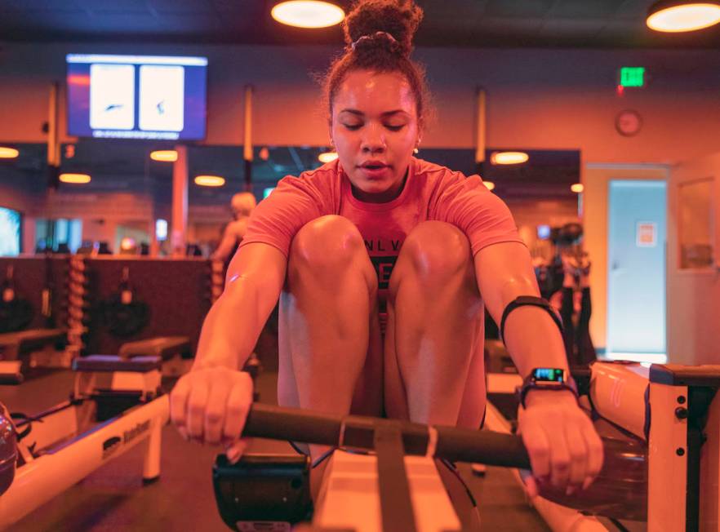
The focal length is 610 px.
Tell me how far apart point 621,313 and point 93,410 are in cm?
624

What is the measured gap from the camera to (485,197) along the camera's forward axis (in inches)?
49.1

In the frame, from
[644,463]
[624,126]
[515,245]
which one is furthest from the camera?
[624,126]

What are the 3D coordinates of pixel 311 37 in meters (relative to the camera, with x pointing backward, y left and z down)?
(-5.87, 0.47, -2.20)

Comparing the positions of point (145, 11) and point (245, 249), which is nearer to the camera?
point (245, 249)

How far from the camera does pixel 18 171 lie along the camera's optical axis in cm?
821

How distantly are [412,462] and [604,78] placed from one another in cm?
597

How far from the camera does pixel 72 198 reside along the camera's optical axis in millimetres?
9609

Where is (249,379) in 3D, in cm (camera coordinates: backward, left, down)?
(-81, 15, 15)

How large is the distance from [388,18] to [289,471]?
1011 mm

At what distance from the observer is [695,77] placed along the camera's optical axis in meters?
5.92

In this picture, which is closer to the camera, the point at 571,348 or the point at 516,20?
the point at 571,348

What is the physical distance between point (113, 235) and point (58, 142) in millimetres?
3911

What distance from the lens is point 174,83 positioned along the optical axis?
18.4 feet

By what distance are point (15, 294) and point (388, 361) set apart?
4843 millimetres

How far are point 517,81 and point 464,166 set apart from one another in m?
0.98

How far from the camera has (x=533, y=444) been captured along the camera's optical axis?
73 centimetres

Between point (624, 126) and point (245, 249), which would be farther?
point (624, 126)

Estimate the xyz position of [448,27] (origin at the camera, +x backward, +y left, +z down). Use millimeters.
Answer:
(-5543, -803, -2164)

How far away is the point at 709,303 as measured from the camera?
498 cm

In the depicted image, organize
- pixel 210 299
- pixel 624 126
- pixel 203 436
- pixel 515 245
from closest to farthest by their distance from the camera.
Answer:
pixel 203 436 → pixel 515 245 → pixel 210 299 → pixel 624 126

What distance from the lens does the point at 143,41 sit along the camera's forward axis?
235 inches

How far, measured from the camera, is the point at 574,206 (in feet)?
19.4
